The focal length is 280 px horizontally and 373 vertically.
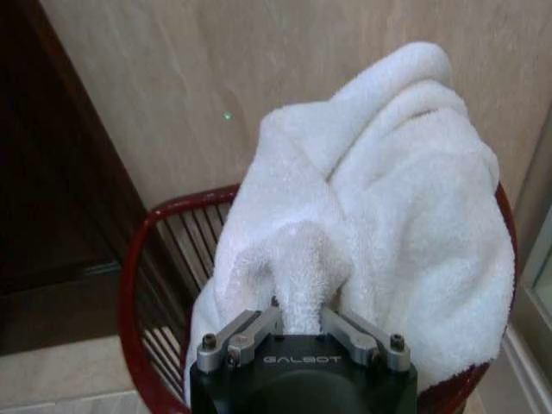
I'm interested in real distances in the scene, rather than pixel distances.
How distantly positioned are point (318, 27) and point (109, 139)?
0.258m

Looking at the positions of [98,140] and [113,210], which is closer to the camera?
[98,140]

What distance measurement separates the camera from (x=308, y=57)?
286 mm

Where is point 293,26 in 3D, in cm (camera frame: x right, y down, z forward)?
(1.5, -13.7, 27.1)

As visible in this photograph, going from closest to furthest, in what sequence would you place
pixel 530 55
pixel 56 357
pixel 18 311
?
pixel 530 55 < pixel 18 311 < pixel 56 357

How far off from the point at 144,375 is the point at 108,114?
0.219 metres

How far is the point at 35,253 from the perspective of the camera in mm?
578

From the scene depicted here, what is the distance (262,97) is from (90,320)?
66.7 centimetres

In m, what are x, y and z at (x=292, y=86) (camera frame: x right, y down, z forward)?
(0.015, -0.102, 0.300)

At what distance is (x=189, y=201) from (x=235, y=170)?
72mm

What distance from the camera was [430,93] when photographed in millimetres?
219

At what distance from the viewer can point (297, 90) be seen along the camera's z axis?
303 millimetres

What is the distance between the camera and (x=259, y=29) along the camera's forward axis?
27.3cm

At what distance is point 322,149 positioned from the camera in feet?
0.716

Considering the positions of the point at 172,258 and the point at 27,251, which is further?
the point at 27,251

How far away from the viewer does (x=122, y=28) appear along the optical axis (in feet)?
0.885

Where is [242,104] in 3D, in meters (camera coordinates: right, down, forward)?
(-0.040, -0.090, 0.310)

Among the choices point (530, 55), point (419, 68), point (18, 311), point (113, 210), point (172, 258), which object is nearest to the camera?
point (419, 68)

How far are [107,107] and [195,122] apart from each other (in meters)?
0.098

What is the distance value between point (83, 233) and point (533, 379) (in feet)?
2.663

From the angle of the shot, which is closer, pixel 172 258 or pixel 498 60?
pixel 498 60

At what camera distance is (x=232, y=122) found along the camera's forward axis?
1.053 feet

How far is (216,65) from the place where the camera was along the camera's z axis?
0.947 ft
